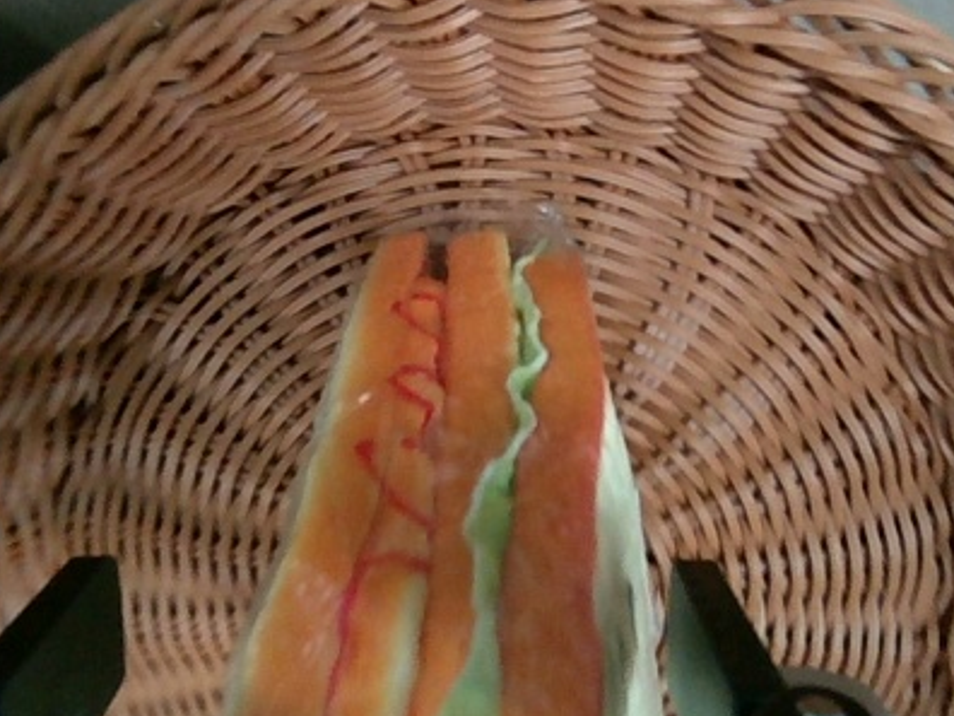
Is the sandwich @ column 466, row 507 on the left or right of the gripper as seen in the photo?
right

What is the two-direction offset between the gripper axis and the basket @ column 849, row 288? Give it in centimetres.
9.6 centimetres to the right, 4.2 centimetres up

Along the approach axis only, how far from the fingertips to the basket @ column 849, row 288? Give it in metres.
0.050 metres

